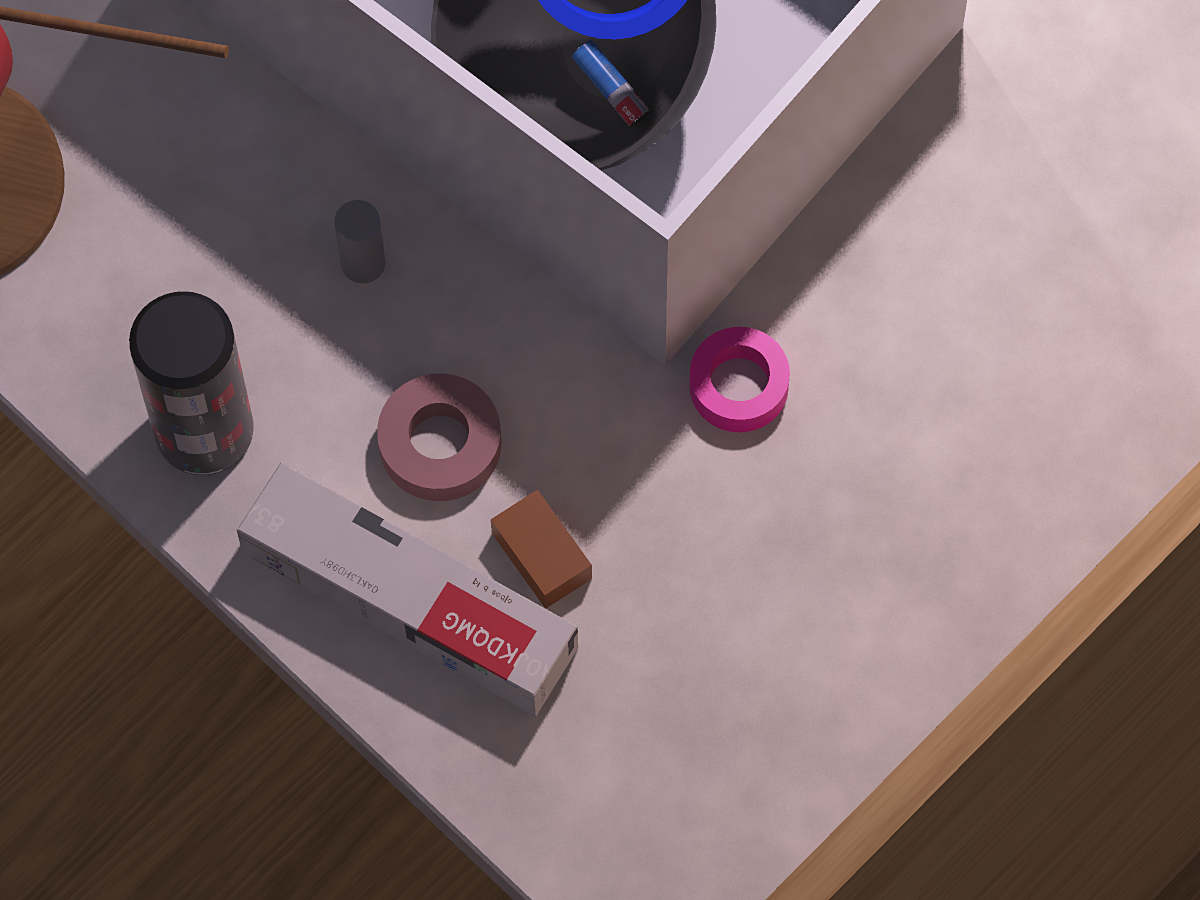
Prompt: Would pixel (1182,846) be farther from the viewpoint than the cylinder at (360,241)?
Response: Yep

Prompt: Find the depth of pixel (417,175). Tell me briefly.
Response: Somewhere near 241 cm.

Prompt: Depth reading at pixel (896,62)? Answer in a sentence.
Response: The camera is 237 cm from pixel (896,62).

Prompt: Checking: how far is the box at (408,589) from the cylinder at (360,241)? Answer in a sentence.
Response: They're about 19 cm apart.

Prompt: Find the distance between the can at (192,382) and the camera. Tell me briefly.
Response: 223 cm.

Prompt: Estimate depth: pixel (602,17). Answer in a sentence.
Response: It's about 231 cm away.

